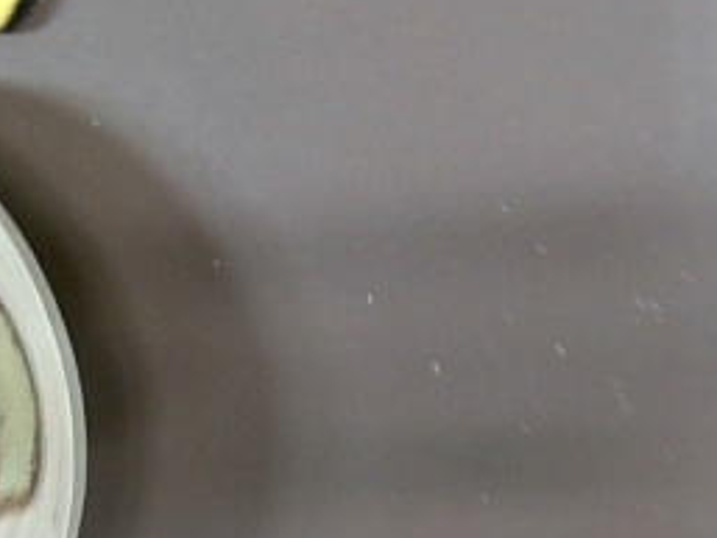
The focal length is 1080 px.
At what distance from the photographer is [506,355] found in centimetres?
48.0

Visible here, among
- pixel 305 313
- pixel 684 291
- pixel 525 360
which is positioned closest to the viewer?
pixel 684 291

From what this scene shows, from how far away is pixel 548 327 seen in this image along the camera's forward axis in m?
0.471

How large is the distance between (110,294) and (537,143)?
22.5cm

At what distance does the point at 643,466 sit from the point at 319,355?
0.159 metres

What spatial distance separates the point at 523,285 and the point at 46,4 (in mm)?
257

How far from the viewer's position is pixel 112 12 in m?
0.532

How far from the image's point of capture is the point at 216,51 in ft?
1.690

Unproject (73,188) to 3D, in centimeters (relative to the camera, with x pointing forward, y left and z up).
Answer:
(55.3, 13.2, 3.6)

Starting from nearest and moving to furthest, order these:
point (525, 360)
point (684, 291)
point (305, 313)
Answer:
point (684, 291) < point (525, 360) < point (305, 313)

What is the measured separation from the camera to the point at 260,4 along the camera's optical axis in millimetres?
504

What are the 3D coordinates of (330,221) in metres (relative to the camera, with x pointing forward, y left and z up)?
(0.504, 0.011, 0.020)

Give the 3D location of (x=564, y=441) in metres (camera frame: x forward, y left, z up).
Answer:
(0.474, -0.092, -0.077)

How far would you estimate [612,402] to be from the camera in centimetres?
46.3

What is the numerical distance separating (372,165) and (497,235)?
0.064m

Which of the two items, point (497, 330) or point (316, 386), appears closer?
point (497, 330)

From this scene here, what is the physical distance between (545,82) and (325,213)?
117mm

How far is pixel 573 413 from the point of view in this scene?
47.1 centimetres

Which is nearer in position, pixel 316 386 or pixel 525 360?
pixel 525 360

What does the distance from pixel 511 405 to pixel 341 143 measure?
0.139 meters

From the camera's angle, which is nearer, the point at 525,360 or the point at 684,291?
the point at 684,291

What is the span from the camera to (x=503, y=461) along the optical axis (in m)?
0.486

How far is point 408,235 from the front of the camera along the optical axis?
0.491 m
